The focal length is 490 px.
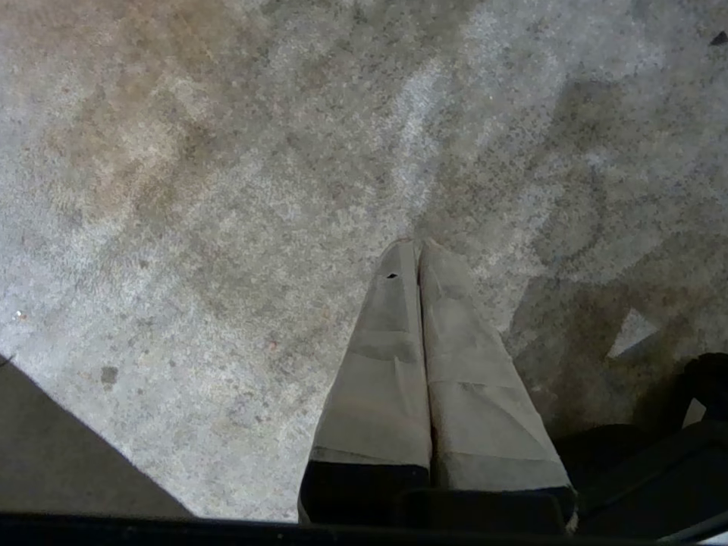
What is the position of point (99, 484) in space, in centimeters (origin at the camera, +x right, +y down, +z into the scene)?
(-31.9, 25.5, 58.7)

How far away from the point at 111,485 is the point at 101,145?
0.398 m

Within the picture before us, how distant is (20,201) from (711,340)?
73.4 cm

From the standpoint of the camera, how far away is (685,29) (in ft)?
1.433

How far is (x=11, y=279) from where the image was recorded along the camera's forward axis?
53.1 cm

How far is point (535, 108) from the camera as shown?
0.460 metres

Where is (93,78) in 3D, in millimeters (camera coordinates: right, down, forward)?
(-260, -187, 475)

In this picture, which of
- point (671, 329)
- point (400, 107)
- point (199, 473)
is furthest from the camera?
point (199, 473)

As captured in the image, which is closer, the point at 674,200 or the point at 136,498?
the point at 674,200

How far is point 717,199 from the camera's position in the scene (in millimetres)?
471

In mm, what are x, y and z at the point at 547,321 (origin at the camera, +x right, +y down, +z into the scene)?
(192, 51, 510)

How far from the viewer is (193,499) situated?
0.586 m

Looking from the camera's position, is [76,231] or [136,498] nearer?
[76,231]

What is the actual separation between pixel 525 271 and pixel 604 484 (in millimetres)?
220

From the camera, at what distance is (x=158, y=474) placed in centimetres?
58.0

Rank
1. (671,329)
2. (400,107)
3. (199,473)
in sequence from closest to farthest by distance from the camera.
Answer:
1. (400,107)
2. (671,329)
3. (199,473)

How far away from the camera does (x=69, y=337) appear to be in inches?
21.42

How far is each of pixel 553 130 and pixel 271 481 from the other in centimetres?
49.0

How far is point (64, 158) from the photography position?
49.5cm

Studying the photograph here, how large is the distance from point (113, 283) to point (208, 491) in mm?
269

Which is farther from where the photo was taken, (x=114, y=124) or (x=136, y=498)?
(x=136, y=498)

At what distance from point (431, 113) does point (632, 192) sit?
0.690 ft

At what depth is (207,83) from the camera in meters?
0.470
